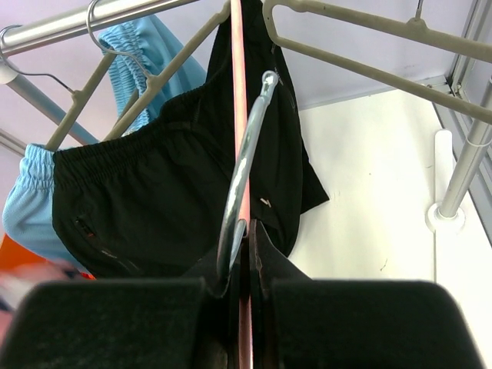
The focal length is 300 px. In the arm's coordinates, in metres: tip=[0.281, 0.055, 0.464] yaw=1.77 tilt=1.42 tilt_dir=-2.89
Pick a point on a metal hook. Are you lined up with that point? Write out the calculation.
Metal hook: pixel (125, 54)
Going straight down, the gripper lands at: (332, 326)
Error right in the picture ≈ -0.168 m
Error up in the picture ≈ 0.265 m
Picture right, in the arm's axes = (cos(yaw), sin(yaw)) = (cos(1.77), sin(1.77)) = (-0.198, 0.980)
Picture up, in the arm's axes = (-sin(yaw), cos(yaw)) = (-0.980, -0.198)
Move = error right * picture right + error up * picture up = -0.168 * (-0.198, 0.980) + 0.265 * (-0.980, -0.198) = (-0.226, -0.217) m
Target = tip + move = (0.281, 0.055) + (-0.226, -0.217) = (0.055, -0.162) m
Distance to move = sqrt((-0.226)^2 + (-0.217)^2) = 0.313 m
Lined up (within 0.02 m)? 0.313 >= 0.02, so no
